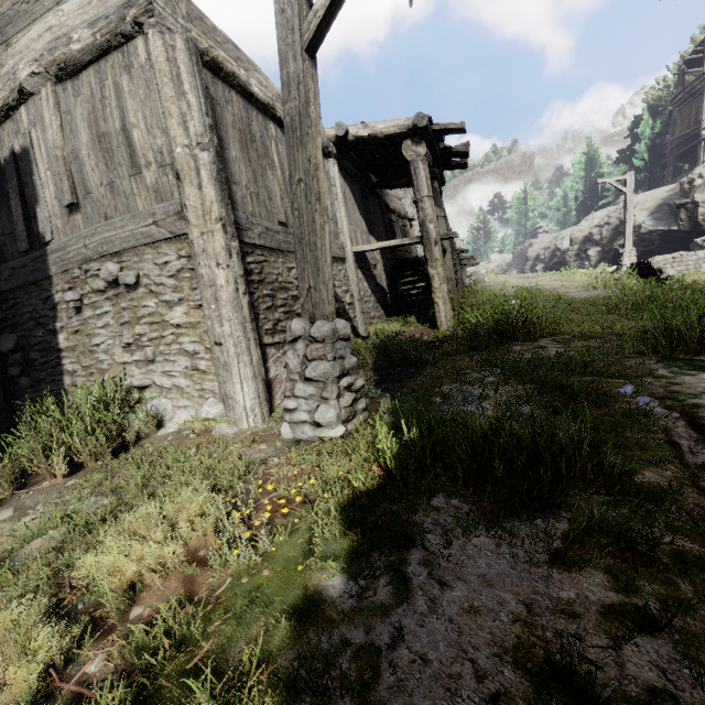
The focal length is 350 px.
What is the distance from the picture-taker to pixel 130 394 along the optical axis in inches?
183

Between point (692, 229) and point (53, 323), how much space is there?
2623 centimetres

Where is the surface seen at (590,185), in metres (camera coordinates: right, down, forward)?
(28.69, -20.08, 42.41)

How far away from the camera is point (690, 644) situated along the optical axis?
139 cm

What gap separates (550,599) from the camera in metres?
1.62

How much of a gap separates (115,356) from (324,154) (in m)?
6.43

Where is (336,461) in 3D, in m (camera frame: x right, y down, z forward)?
(-0.15, 0.99, 3.22)

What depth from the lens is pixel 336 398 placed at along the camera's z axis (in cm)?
365

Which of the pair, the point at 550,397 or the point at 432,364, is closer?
the point at 550,397

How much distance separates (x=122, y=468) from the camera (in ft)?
12.0

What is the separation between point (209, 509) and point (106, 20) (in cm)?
582

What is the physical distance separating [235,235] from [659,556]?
4739mm

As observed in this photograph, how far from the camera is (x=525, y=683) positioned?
132 centimetres

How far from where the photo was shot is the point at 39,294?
548cm

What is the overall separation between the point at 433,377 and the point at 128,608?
4075mm

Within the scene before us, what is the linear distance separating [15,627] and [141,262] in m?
4.03

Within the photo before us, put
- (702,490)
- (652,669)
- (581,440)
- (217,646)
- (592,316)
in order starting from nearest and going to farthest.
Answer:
(652,669)
(217,646)
(702,490)
(581,440)
(592,316)

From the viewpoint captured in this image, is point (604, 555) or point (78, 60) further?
point (78, 60)

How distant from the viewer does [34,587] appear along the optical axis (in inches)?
85.9

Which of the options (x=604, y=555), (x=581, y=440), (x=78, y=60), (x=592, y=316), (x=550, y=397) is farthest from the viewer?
(x=592, y=316)

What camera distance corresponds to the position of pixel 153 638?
1800 mm

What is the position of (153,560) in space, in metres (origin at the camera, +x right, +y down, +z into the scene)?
(-1.23, 1.29, 2.19)

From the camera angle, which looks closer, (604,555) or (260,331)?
(604,555)
